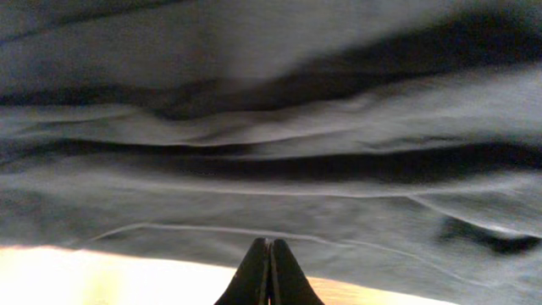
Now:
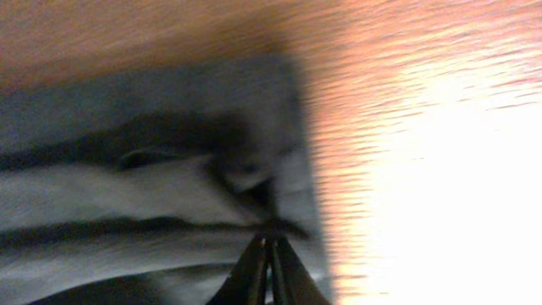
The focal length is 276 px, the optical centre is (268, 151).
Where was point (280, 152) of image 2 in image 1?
out of view
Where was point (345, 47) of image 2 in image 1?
out of view
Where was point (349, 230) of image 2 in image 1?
out of view
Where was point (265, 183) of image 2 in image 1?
out of view
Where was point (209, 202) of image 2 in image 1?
out of view
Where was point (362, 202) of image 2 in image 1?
out of view
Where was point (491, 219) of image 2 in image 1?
out of view
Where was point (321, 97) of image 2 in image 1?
out of view
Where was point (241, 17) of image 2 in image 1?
out of view
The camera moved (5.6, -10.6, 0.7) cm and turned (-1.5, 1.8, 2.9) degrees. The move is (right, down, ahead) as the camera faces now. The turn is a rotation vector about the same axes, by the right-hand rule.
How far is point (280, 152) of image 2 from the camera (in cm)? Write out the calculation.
In image 1: out of view, so can't triangulate
Estimated depth ≈ 9.0 cm
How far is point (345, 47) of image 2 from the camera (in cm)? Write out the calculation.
In image 1: out of view, so can't triangulate
Estimated depth ≈ 7.4 cm
